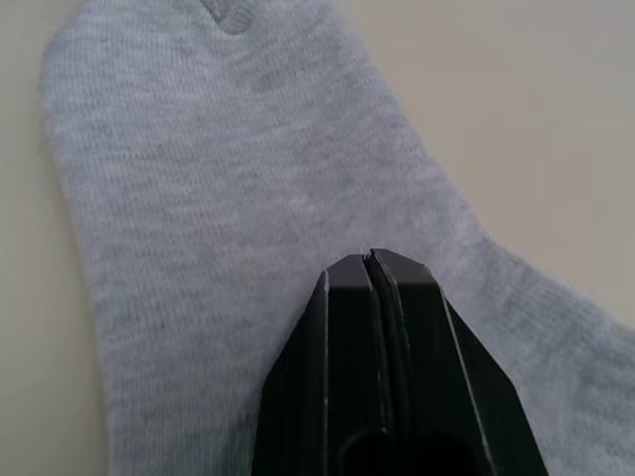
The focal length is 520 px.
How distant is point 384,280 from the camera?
0.073m

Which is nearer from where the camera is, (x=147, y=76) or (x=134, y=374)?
(x=134, y=374)

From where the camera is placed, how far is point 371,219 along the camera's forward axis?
0.335ft

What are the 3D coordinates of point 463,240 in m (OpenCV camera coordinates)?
(0.028, 0.001, 0.101)

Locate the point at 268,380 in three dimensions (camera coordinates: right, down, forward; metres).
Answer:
(-0.006, 0.018, 0.065)

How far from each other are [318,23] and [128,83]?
4.5 centimetres

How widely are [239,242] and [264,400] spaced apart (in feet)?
0.123

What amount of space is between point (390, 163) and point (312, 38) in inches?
1.44

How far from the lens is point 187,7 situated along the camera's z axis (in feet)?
0.409

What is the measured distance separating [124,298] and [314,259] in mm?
33

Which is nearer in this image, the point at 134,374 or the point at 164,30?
the point at 134,374

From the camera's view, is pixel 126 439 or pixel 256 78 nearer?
pixel 126 439

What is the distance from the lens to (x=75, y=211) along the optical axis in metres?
0.096

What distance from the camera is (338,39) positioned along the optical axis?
4.78 inches

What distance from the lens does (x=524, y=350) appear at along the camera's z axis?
87mm

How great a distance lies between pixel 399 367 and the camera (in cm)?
6.2

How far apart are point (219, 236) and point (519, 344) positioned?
0.056m

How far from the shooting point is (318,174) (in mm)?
106

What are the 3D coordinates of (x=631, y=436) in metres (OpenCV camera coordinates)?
(0.047, 0.030, 0.075)

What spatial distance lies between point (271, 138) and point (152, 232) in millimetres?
32

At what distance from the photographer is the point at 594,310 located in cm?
8.7
